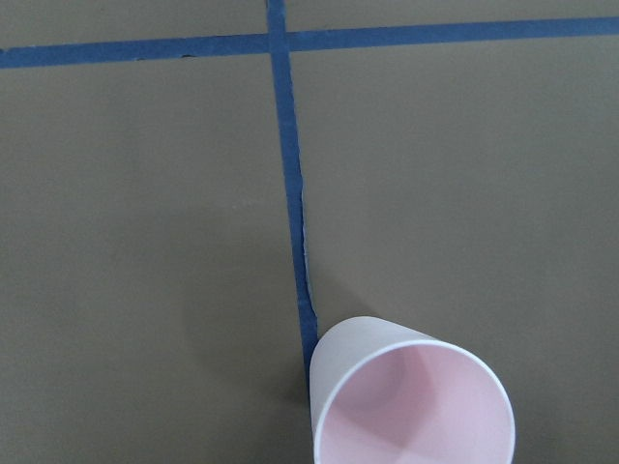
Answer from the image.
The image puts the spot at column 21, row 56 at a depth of 0.216 metres.
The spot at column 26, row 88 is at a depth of 0.217 metres.
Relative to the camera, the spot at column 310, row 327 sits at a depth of 0.240 metres.
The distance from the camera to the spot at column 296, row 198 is 0.235 metres.
